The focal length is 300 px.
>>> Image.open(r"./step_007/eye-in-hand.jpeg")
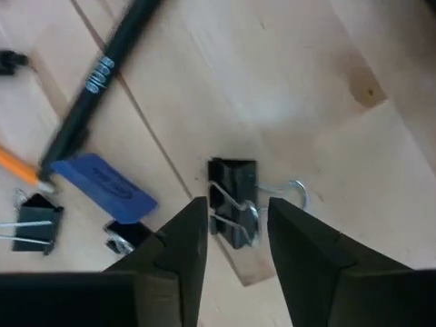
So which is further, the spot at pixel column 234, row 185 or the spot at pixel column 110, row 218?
The more distant is the spot at pixel column 110, row 218.
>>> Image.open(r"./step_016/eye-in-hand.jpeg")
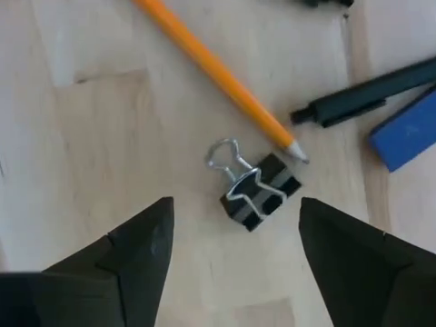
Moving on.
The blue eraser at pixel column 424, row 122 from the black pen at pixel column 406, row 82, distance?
Best guess: 20 millimetres.
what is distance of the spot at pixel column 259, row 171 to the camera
Approximately 132 millimetres.
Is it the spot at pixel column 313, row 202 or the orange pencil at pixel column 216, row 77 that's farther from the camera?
The orange pencil at pixel column 216, row 77 sits farther back.
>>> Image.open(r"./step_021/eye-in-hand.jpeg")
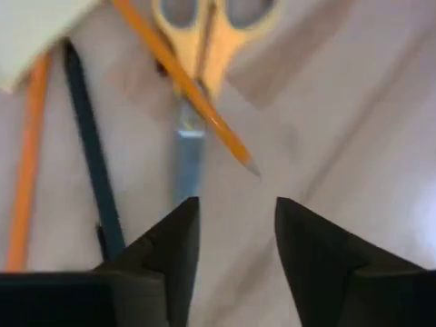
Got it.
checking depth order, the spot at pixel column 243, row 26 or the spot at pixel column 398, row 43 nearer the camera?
Going with the spot at pixel column 243, row 26.
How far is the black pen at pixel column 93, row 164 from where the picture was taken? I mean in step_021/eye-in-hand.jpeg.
162 millimetres, roughly.
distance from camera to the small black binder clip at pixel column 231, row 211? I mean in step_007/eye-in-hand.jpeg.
Roughly 119 millimetres.
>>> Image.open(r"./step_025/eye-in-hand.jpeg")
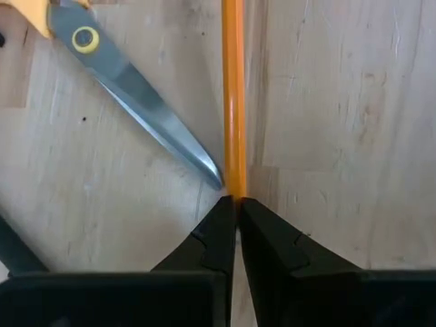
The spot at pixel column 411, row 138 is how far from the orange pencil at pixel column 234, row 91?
Roughly 67 millimetres.
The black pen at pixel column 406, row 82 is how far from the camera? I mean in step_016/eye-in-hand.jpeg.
Close to 127 millimetres.
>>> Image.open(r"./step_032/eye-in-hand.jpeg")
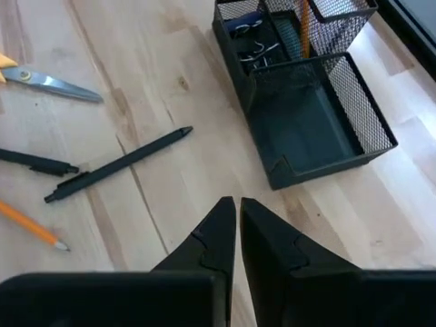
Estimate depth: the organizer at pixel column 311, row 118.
Somewhere near 311 millimetres.
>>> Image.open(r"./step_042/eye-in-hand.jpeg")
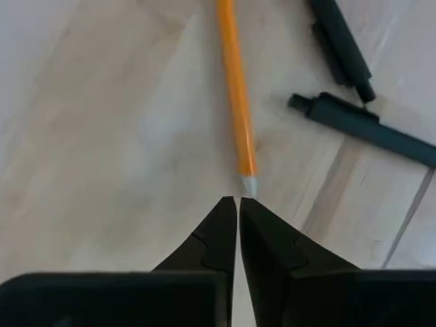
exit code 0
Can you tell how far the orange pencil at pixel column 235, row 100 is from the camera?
Looks like 129 millimetres.
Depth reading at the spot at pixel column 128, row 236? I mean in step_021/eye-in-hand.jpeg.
Roughly 171 millimetres from the viewpoint.
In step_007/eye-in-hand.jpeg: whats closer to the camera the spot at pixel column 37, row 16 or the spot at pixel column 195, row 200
The spot at pixel column 195, row 200 is the nearer one.
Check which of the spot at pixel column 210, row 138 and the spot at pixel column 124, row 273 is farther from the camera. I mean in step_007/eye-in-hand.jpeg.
The spot at pixel column 210, row 138 lies farther out.
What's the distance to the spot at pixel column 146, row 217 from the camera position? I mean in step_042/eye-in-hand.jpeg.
129 millimetres or so.
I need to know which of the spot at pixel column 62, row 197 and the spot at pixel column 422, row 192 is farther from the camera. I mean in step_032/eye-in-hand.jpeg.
The spot at pixel column 422, row 192 is further.
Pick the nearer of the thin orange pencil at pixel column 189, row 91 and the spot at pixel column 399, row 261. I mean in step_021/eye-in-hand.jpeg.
The spot at pixel column 399, row 261 is the nearer one.
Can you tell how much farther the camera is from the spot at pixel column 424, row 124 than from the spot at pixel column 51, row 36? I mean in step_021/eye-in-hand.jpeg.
Depth difference is 62 millimetres.
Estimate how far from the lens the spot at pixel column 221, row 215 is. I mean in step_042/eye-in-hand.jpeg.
Approximately 87 millimetres.
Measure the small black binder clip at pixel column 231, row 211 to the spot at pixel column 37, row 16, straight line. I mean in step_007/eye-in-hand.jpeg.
approx 133 millimetres
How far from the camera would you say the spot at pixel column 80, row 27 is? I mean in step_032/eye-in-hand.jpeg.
Roughly 323 millimetres.
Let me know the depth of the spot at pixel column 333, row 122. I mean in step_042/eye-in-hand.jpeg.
Somewhere near 130 millimetres.
